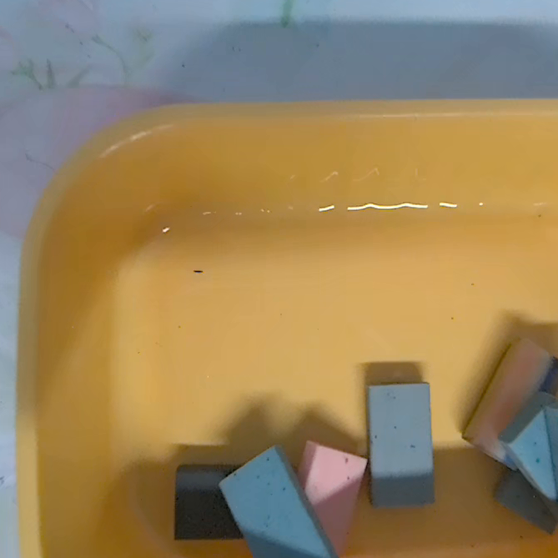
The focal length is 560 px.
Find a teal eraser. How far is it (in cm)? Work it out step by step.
Location: (399, 402)
Edge pixels: (369, 446), (432, 444)
Apparent size = sqrt((432 - 369)^2 + (446 - 444)^2) = 63 px
Physical size: about 2.4 cm
Distance from the camera = focal length * physical size / apparent size = 560 * 2.4 / 63 = 21.3 cm
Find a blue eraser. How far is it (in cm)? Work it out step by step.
Location: (265, 500)
Edge pixels: (246, 542), (312, 507)
Apparent size = sqrt((312 - 246)^2 + (542 - 507)^2) = 75 px
Physical size: about 2.6 cm
Distance from the camera = focal length * physical size / apparent size = 560 * 2.6 / 75 = 19.4 cm
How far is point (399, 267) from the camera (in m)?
0.23
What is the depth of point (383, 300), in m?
0.23
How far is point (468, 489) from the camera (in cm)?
22.4
